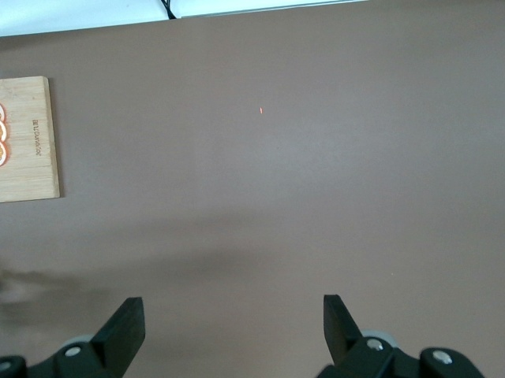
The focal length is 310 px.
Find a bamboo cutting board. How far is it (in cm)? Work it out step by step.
Position in the image: (28, 172)
Edges: (20, 77), (30, 199)
Apparent span = sqrt((30 - 20)^2 + (199 - 77)^2) = 122 px
True span ≈ 23.6 cm
Distance = focal length * true span / apparent span = 310 * 23.6 / 122 = 60.0 cm
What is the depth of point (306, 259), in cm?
60.0
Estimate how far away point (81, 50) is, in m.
0.595
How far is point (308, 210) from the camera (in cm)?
59.7
